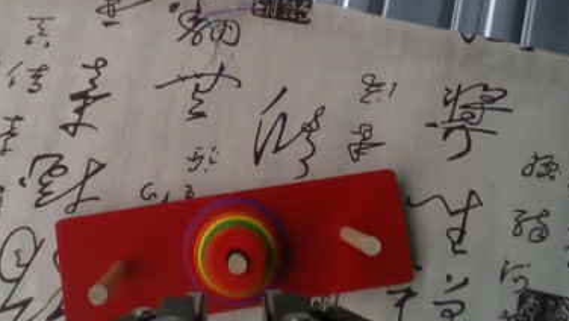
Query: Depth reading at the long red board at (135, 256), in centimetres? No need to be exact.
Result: 35 centimetres
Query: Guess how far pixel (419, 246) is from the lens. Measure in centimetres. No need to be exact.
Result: 37 centimetres
